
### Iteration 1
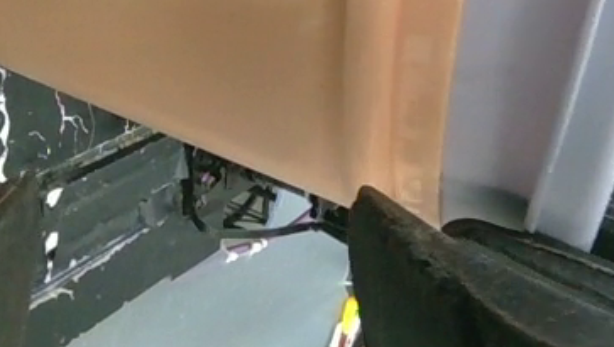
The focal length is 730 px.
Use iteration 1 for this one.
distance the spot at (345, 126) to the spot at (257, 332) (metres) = 0.62

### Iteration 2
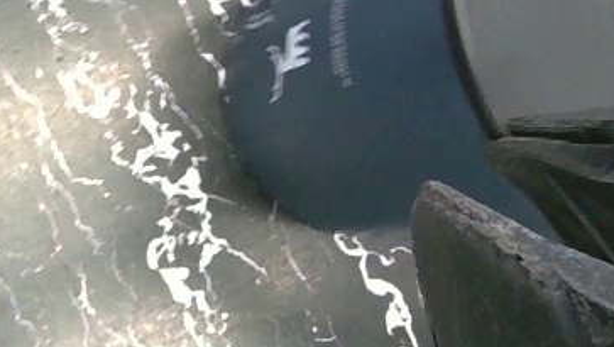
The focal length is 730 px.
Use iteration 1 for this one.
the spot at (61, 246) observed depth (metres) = 0.45
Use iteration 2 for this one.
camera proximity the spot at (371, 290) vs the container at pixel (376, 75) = container at pixel (376, 75)
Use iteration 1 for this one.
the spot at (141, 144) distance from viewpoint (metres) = 0.49
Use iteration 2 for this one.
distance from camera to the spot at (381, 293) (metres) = 0.59
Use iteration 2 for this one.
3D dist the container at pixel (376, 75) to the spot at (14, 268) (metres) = 0.26
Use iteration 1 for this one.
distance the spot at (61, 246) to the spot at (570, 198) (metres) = 0.38
